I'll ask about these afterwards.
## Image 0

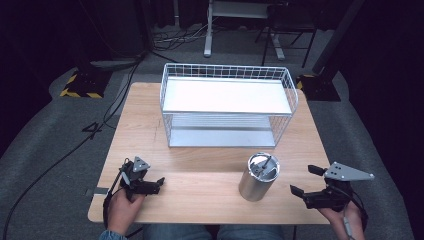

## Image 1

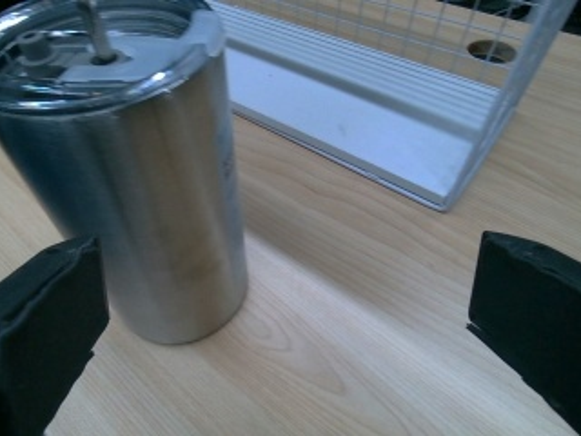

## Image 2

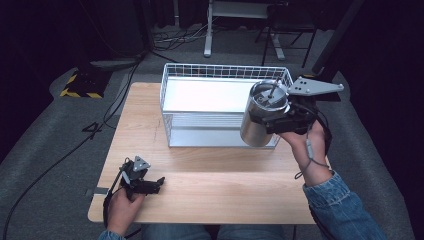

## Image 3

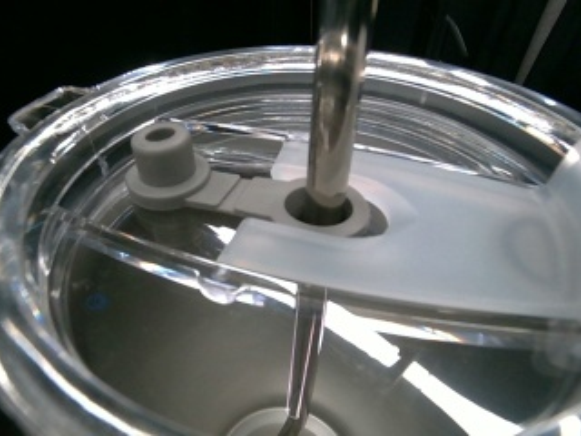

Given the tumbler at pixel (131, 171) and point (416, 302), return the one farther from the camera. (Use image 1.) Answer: point (416, 302)
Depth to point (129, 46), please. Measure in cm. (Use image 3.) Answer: 135.4
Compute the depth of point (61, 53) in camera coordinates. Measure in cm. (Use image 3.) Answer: 119.4
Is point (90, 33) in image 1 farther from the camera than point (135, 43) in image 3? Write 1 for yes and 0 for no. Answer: 0
